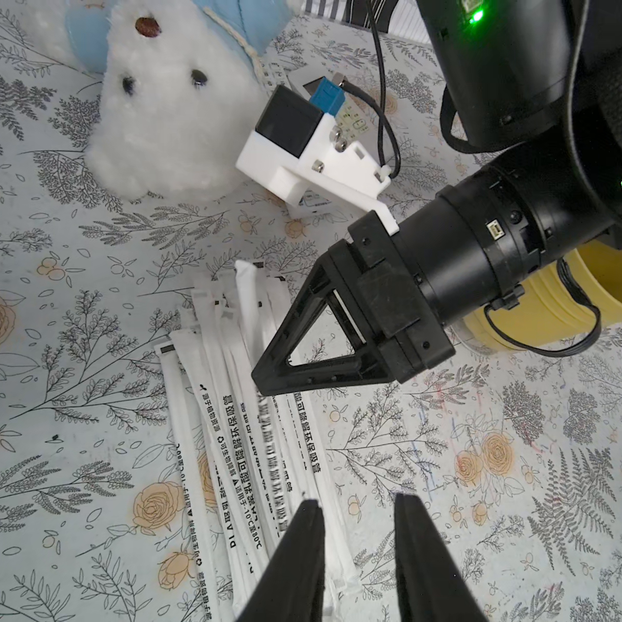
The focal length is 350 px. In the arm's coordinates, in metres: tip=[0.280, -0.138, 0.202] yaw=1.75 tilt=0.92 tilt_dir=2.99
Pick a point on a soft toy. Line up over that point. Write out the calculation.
Soft toy: at (181, 92)
Spot straight below the gripper: (256, 482)
Offset right in the picture ≈ -0.084 m
Offset up in the picture ≈ 0.225 m
Picture right, in the arm's axes = (cos(yaw), sin(yaw)) = (cos(1.75), sin(1.75)) = (-0.178, 0.984)
Picture up, in the arm's axes = (-sin(yaw), cos(yaw)) = (-0.984, -0.178)
Move = offset right × picture right + offset up × picture up = -0.084 × (-0.178, 0.984) + 0.225 × (-0.984, -0.178) = (-0.206, -0.123) m
Goal = tip + move = (0.280, -0.138) + (-0.206, -0.123) = (0.074, -0.261) m
Distance to move = √((-0.206)² + (-0.123)²) = 0.240 m
Lined up before moving (within 0.02 m)? 0.240 ≥ 0.02, so no
